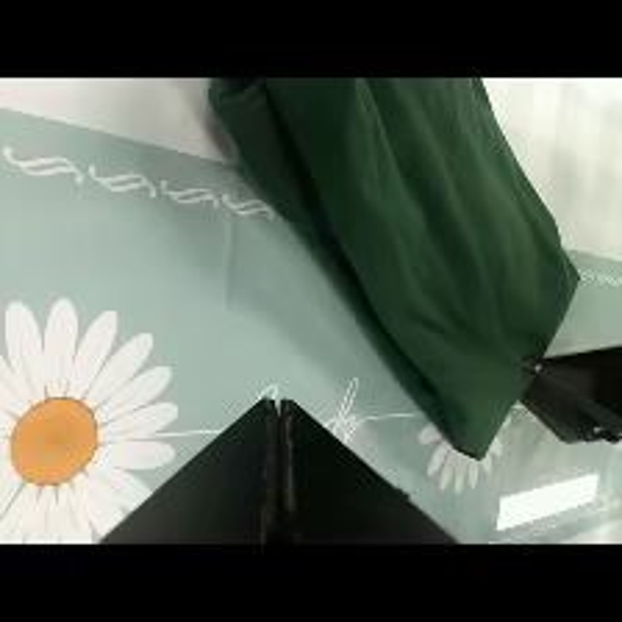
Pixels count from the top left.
- the point at (476, 176) distance from lens (millimetres): 401
- line length the point at (351, 317) to the point at (120, 423) (millimetres): 154
- line length the point at (576, 181) to the point at (170, 359) (millimetres): 404
- the point at (576, 181) distance from lens (millimetres): 556
- spatial distance the point at (481, 284) to the point at (553, 315) (millimetres): 99
